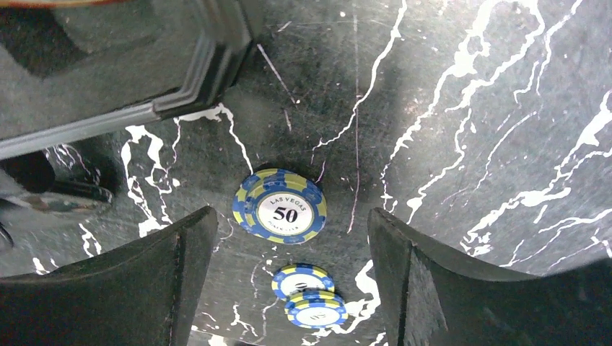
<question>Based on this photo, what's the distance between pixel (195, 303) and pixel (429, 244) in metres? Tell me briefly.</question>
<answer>Looks like 0.090 m.</answer>
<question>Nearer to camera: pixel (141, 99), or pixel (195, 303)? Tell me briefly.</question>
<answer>I'd say pixel (141, 99).</answer>
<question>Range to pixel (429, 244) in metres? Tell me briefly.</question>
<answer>0.095 m.</answer>
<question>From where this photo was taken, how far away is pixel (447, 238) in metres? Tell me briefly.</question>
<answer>Depth: 0.171 m.</answer>
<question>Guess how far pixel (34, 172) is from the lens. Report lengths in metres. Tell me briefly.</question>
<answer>0.110 m, roughly.</answer>
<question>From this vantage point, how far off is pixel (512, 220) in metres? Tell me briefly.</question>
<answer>Maybe 0.160 m.</answer>
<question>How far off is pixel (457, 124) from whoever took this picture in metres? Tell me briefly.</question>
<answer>Roughly 0.133 m.</answer>
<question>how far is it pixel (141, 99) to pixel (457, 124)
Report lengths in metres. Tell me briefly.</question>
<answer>Somewhere around 0.119 m.</answer>
